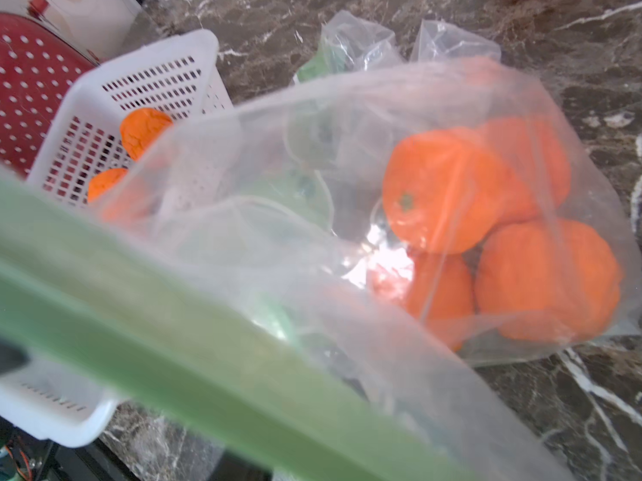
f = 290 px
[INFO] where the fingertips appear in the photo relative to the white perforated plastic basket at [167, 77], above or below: Below.
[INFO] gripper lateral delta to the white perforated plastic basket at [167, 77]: Left: 7 inches.
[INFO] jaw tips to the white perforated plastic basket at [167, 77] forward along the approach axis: 13 inches.
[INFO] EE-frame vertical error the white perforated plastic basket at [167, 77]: Up: 3 inches.
